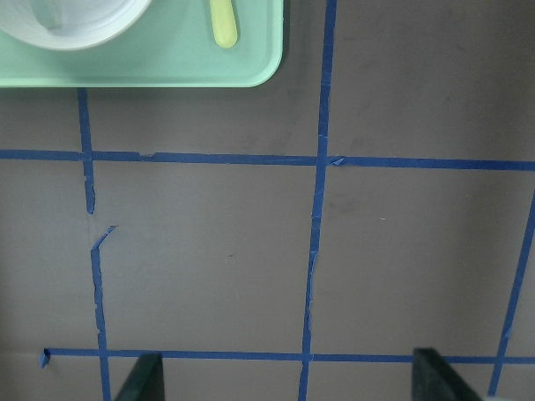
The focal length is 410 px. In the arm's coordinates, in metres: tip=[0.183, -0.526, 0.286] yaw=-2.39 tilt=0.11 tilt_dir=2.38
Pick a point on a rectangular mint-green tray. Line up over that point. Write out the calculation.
Rectangular mint-green tray: pixel (169, 48)
Where the gripper would land: (265, 210)
Gap right in the picture ≈ -0.089 m
Gap up in the picture ≈ 0.163 m
Picture right, in the arm's axes = (cos(yaw), sin(yaw)) = (cos(-2.39), sin(-2.39)) = (-0.731, -0.683)
Picture up, in the arm's axes = (-sin(yaw), cos(yaw)) = (0.683, -0.731)
Move = gap right · picture right + gap up · picture up = -0.089 · (-0.731, -0.683) + 0.163 · (0.683, -0.731) = (0.176, -0.058) m
Goal = tip + move = (0.183, -0.526) + (0.176, -0.058) = (0.359, -0.584) m
Distance to move = √(0.176² + (-0.058)²) = 0.185 m
Lined up to begin with (within 0.02 m)? 0.185 ≥ 0.02, so no
